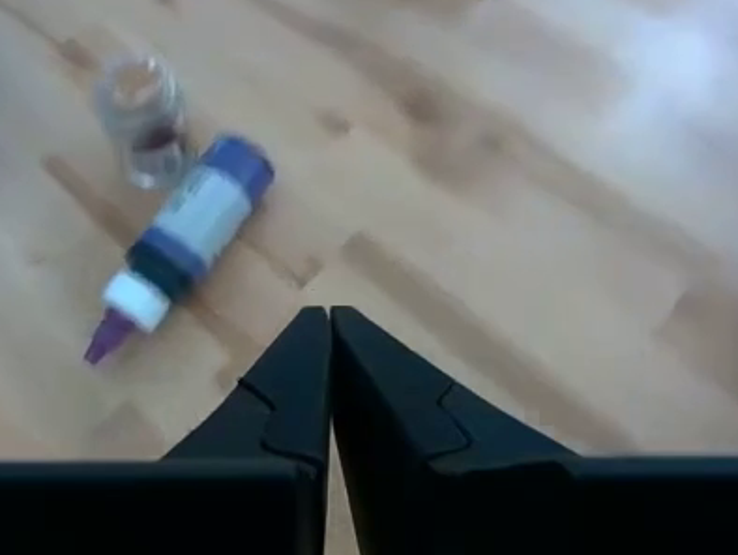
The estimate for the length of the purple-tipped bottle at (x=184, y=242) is 121 mm.
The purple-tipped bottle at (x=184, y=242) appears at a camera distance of 265 mm.
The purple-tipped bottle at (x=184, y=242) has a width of 33 mm.
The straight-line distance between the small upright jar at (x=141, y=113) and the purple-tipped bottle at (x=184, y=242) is 62 mm.
